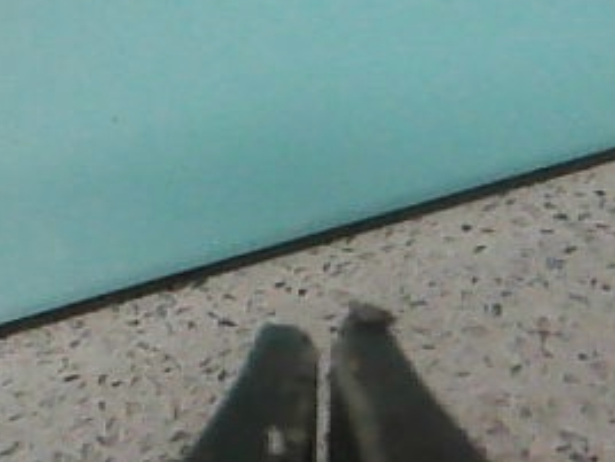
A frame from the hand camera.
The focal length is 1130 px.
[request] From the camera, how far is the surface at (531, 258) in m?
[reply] about 0.190 meters
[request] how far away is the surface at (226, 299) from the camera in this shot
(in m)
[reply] about 0.196 meters
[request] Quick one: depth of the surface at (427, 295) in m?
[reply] about 0.188 meters
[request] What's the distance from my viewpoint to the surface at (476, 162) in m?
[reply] about 0.195 meters
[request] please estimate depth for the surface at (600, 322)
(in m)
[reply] about 0.178 meters
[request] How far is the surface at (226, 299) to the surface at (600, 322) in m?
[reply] about 0.062 meters
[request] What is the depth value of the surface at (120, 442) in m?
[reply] about 0.177 meters
